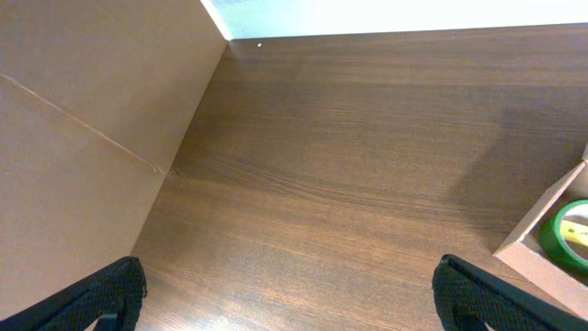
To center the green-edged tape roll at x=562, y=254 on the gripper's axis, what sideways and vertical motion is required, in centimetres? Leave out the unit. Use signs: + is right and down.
34.1, 19.4
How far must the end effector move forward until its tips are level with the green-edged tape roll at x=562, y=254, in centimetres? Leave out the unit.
21.8
